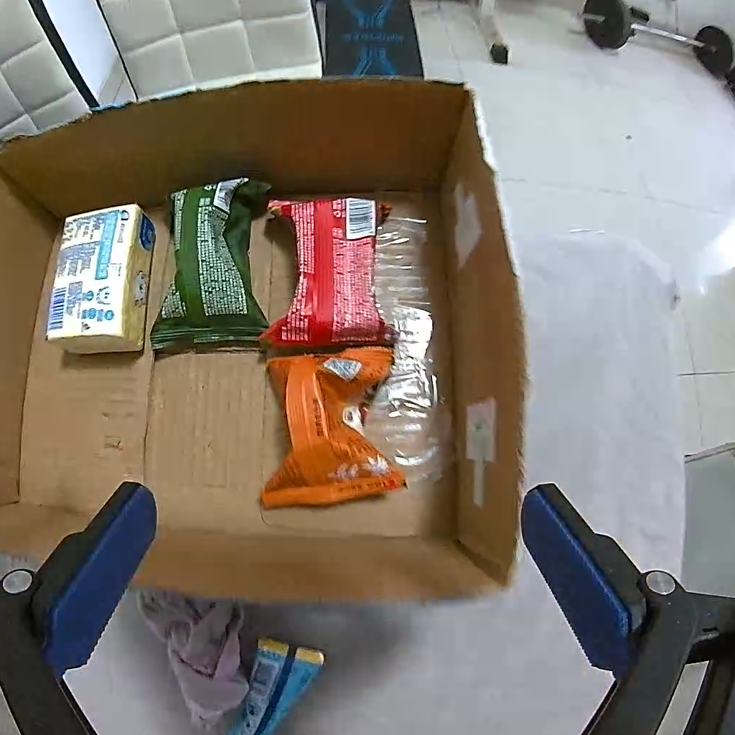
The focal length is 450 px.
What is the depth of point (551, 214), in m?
1.074
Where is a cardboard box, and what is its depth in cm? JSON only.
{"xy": [35, 435], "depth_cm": 27.5}
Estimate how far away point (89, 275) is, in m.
0.246
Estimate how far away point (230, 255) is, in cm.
26.1
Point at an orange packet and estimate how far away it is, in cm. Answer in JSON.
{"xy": [330, 467], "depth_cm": 21.8}
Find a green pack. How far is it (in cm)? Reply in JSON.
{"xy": [210, 305], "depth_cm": 25.7}
